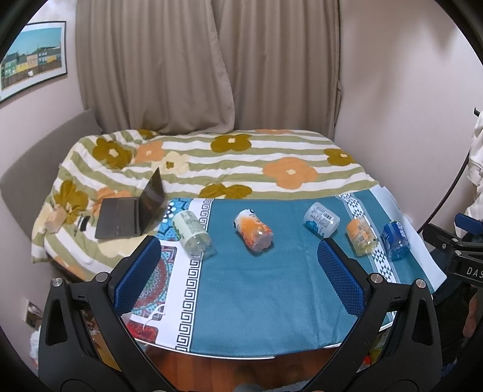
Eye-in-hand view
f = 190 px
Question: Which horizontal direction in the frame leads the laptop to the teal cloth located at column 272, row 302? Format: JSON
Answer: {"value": "right"}

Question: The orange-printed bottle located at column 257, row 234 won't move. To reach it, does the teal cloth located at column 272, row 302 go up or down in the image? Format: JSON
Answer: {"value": "up"}

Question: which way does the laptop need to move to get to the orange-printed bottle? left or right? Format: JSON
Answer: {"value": "right"}

